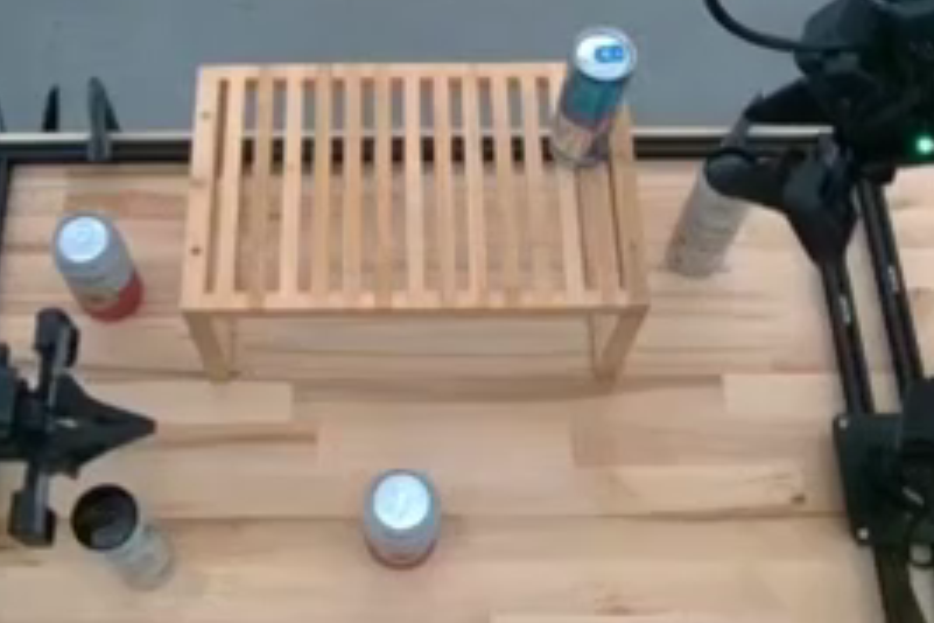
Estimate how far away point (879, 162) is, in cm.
65.2
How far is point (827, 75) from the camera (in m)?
0.60
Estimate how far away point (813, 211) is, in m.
0.62
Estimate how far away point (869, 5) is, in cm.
62.9
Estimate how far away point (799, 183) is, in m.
0.62
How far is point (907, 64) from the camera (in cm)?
63.0
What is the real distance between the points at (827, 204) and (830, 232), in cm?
1.7
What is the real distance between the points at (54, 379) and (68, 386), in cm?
2.6
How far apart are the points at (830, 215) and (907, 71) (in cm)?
9.4
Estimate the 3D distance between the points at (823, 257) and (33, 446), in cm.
57.3
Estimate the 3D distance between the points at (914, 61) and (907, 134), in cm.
4.4
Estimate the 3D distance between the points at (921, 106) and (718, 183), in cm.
13.6
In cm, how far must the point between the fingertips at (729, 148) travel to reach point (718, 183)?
3.8
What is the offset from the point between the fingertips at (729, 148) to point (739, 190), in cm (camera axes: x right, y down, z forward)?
-0.4, 3.2, -3.4
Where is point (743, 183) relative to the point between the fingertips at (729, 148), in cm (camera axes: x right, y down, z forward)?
-0.4, 2.8, -4.3
